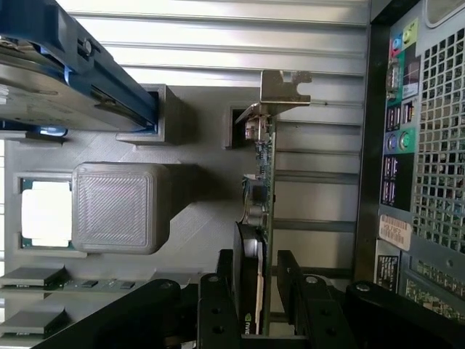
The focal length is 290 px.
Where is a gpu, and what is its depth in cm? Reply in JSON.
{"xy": [268, 182], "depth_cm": 15.2}
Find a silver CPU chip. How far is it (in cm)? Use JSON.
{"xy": [45, 211], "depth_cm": 21.5}
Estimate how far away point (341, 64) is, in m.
0.23
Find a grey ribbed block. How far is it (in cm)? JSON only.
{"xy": [120, 207], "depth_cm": 8.6}
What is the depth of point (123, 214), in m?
0.09
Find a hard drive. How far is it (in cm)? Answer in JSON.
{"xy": [51, 80], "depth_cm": 9.8}
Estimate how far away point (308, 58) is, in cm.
22.9
